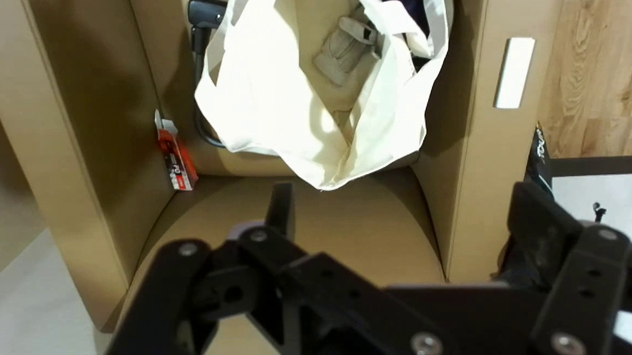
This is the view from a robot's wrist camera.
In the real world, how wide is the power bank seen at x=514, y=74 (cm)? 3.8 cm
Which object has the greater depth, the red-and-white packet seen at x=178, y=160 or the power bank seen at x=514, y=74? The red-and-white packet
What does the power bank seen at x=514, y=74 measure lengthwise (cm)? 9.4 cm
